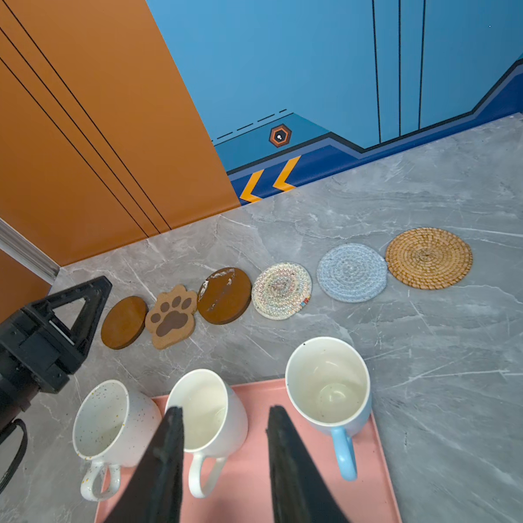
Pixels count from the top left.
Looking down the gripper's axis, the fingertips are behind the light blue mug at (328, 382) by 205 millimetres.
In the photo, the light blue mug at (328, 382) is found to the right of the gripper.
To be level with the blue-grey round coaster at (351, 273), the gripper must still advance 340 millimetres.
Centering the tool tip on the blue-grey round coaster at (351, 273) calls for a sideways translation of 198 millimetres right.
